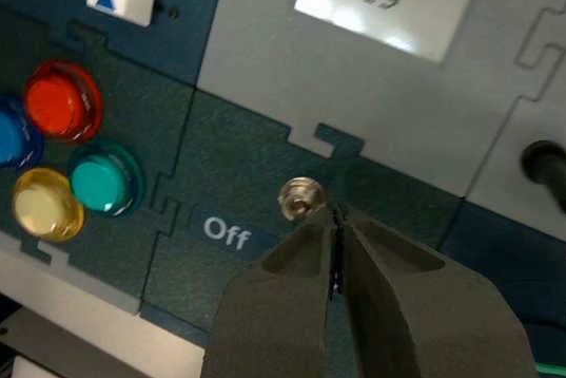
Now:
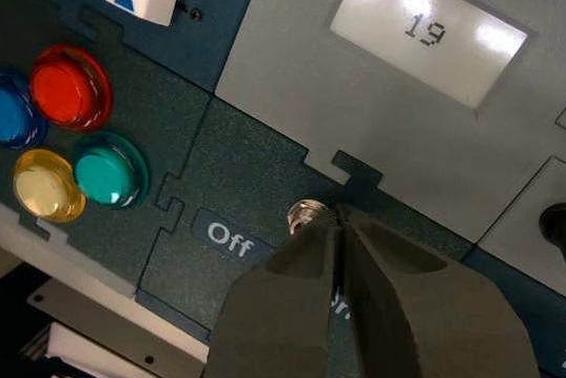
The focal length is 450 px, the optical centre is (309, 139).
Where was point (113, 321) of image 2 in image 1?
[81, 353]
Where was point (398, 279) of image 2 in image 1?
on the gripper
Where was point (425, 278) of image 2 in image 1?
on the gripper
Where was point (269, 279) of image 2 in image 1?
on the gripper
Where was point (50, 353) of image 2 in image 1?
out of view
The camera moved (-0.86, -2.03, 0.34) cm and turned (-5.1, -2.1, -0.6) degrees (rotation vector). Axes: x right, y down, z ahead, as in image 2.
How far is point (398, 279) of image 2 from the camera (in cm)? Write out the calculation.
In image 1: it moves with the camera, so can't triangulate
Estimated depth: about 8.5 cm
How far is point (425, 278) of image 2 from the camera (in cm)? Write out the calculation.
In image 1: it moves with the camera, so can't triangulate
Estimated depth: about 8.6 cm
